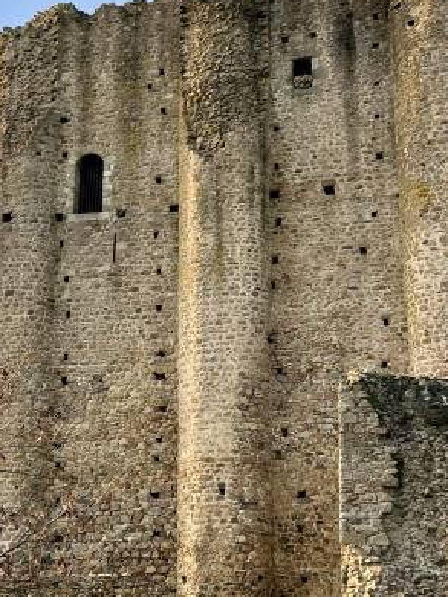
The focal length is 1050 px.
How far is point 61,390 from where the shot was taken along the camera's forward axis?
23.2 metres

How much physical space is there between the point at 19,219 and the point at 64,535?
7.49 metres

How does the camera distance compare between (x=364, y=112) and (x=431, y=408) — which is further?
(x=364, y=112)

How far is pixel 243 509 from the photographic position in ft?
68.4

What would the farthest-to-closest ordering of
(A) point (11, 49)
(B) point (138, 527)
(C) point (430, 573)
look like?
1. (A) point (11, 49)
2. (B) point (138, 527)
3. (C) point (430, 573)

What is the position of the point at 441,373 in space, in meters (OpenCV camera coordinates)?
(4.23, 1.46, 20.98)

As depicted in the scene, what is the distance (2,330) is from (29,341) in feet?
2.37

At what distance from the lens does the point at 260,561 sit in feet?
67.9

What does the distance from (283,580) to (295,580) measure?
0.24 meters

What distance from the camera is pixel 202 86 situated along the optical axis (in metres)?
24.6

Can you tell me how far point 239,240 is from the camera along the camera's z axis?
904 inches

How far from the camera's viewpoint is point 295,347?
896 inches

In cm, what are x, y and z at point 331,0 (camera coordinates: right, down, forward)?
(255, -716, 2546)

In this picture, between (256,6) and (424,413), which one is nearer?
(424,413)

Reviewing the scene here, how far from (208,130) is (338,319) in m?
5.28

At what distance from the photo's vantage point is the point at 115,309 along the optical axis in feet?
78.0

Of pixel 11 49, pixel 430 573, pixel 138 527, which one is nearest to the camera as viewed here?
pixel 430 573

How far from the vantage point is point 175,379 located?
22.9 m

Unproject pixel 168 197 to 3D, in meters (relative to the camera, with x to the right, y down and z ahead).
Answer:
(-1.29, -2.37, 24.58)

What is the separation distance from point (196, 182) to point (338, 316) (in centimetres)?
438

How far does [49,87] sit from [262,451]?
10681mm

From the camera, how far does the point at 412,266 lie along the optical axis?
22342 mm

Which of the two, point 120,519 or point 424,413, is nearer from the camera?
point 424,413
